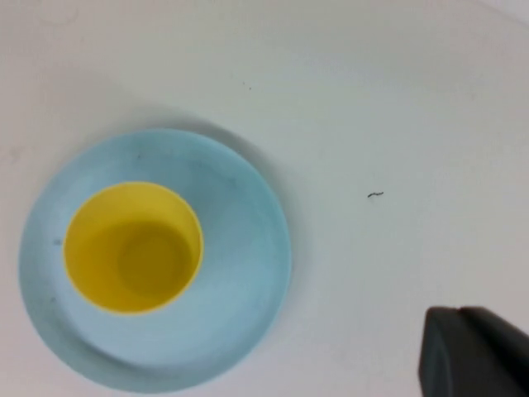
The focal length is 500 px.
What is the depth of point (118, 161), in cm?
37.9
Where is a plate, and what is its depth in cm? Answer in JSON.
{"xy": [173, 347], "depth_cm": 36.4}
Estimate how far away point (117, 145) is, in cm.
37.9
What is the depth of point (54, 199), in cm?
36.7
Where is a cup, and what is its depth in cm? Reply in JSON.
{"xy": [133, 248], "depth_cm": 36.5}
